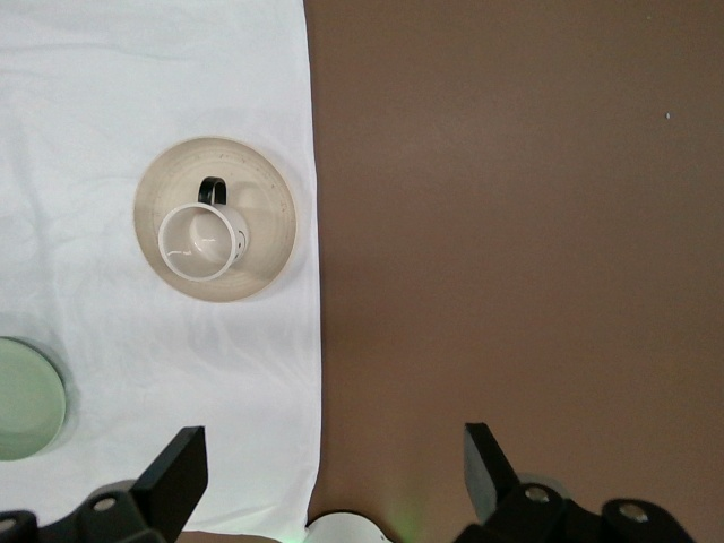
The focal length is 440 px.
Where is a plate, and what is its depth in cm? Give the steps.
Pixel: (257, 189)
Opposite edges: (214, 137), (214, 301)
Size in pixels = 301 − 137 = 164 px
Physical size ≈ 22.5 cm
Distance from the camera = focal length × physical size / size in pixels = 440 × 22.5 / 164 = 60.4 cm
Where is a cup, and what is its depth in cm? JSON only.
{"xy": [205, 232], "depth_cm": 61.2}
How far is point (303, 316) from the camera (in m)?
0.64
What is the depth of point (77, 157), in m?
0.60
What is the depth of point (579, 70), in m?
0.57
